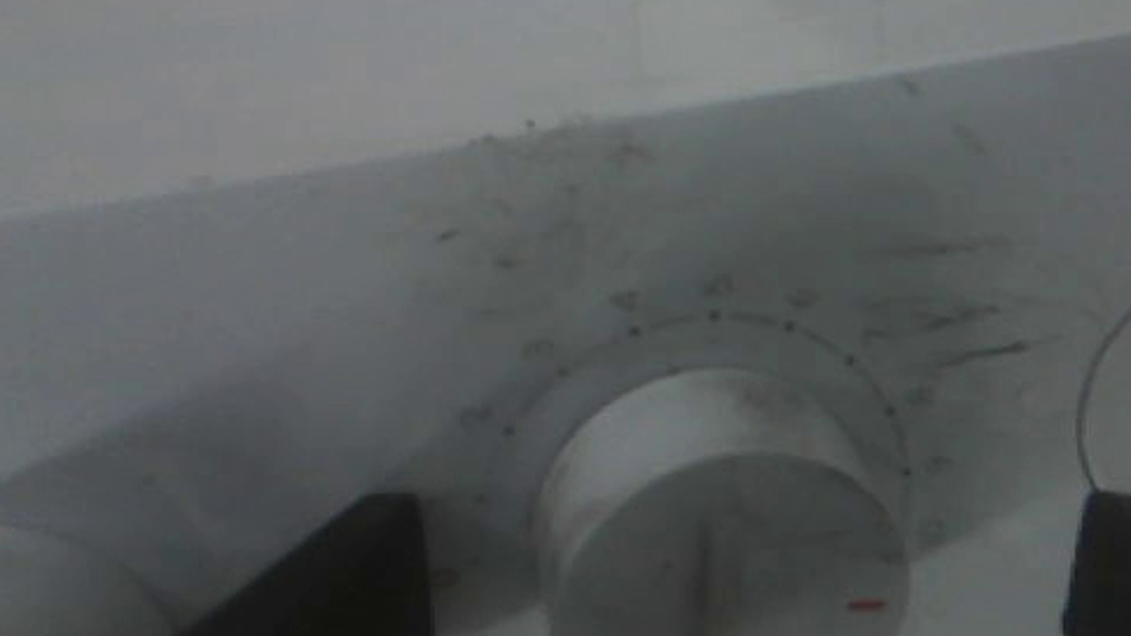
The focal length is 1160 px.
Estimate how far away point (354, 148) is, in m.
0.114
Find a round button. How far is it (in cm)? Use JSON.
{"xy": [723, 548], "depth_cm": 11.3}
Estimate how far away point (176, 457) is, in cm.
11.5
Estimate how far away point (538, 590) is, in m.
0.129
